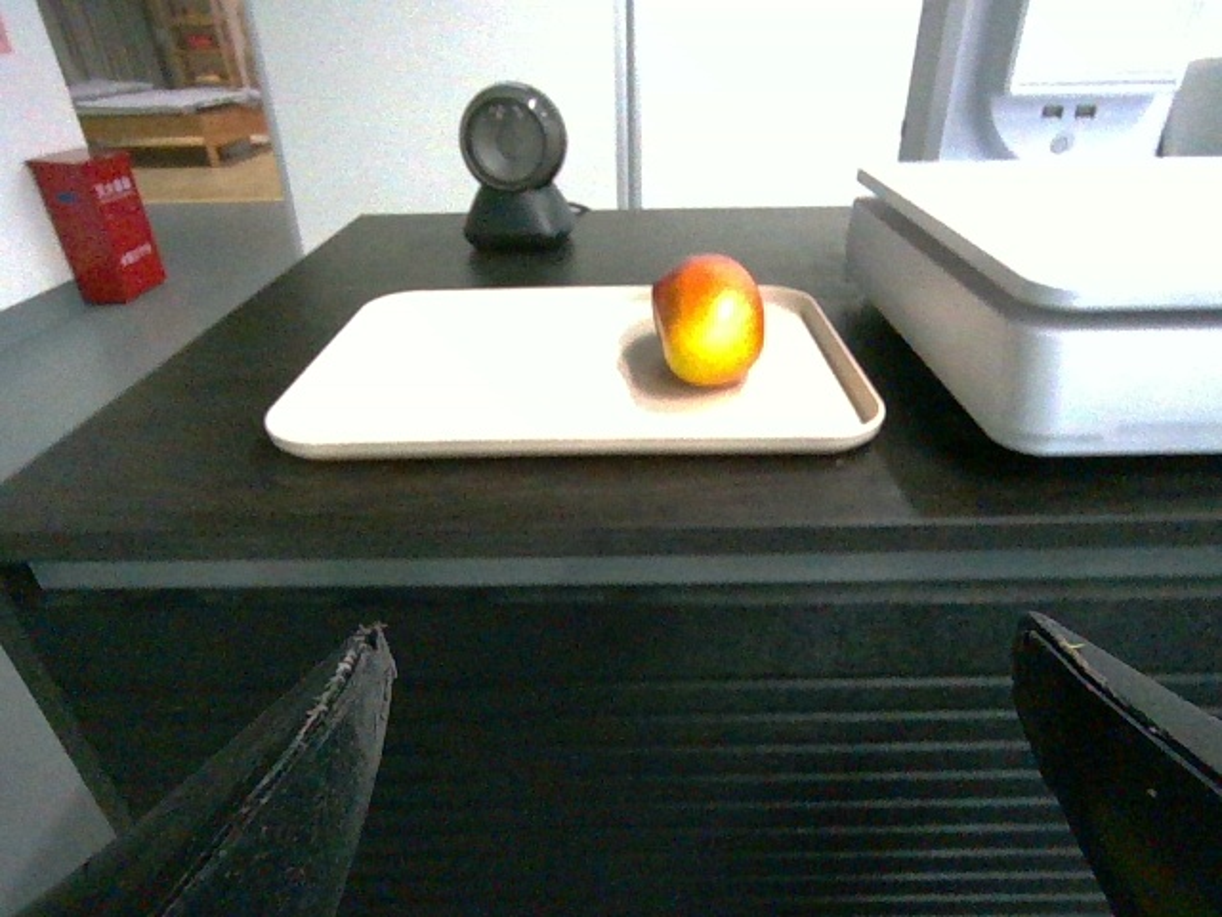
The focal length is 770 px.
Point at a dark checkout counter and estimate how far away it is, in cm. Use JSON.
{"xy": [573, 497], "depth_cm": 33.5}
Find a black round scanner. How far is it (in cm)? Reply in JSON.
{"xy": [516, 163], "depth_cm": 66.6}
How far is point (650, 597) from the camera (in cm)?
33.6
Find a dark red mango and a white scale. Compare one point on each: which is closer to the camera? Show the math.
Dark red mango: at (709, 321), depth ≈ 39.4 cm
White scale: at (1041, 306), depth ≈ 30.0 cm
Compare the depths: 30.0 < 39.4
Closer: white scale
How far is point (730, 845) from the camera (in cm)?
42.6
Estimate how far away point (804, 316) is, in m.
0.505
